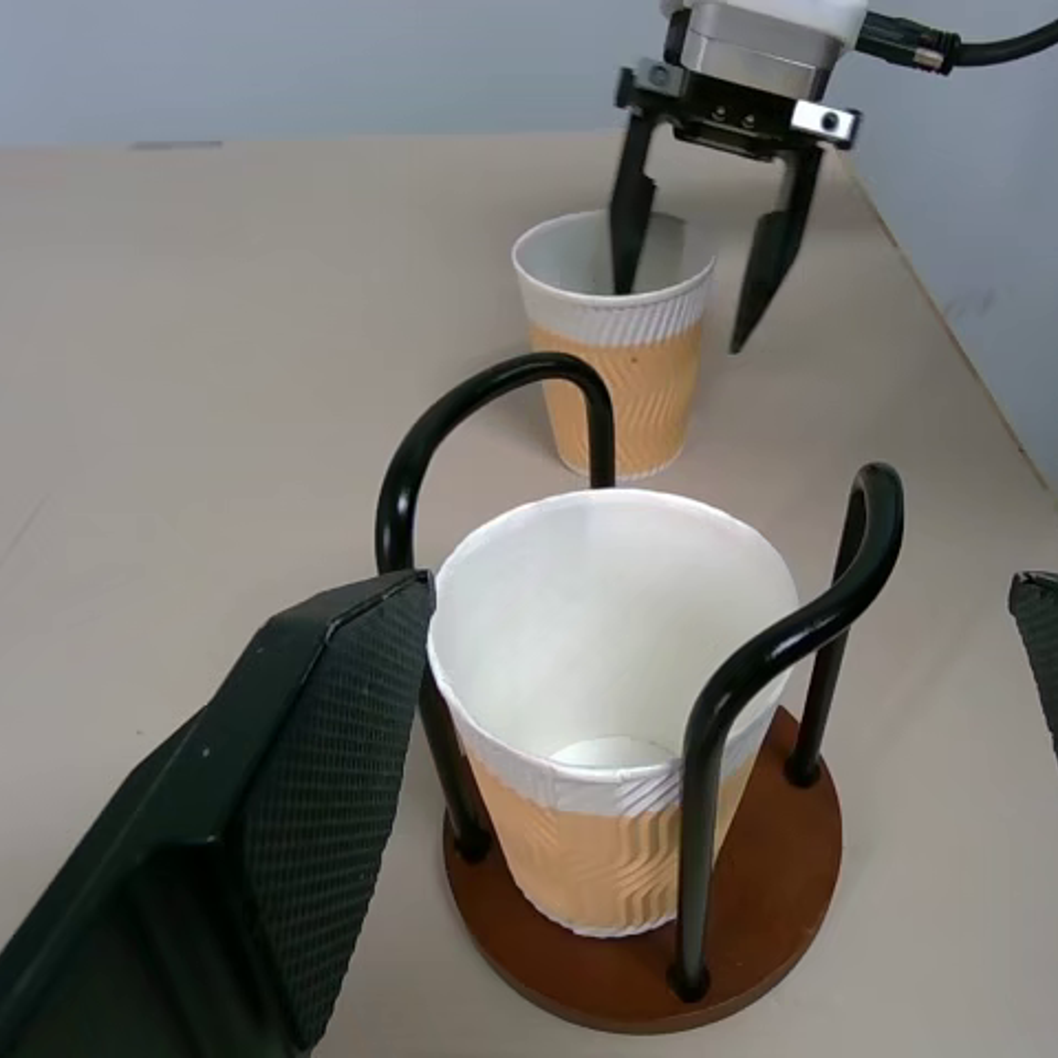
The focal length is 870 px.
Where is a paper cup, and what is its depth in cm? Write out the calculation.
Position in the image: (589, 616)
Edge pixels: (508, 862), (656, 494)
Size in the image = sqrt((656 - 508)^2 + (862 - 494)^2) = 397 px
Actual size ≈ 9.1 cm
Depth = focal length * actual size / size in the image = 870 * 9.1 / 397 = 19.9 cm
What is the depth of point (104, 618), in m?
0.29
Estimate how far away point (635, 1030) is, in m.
0.20
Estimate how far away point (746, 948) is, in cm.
20.7
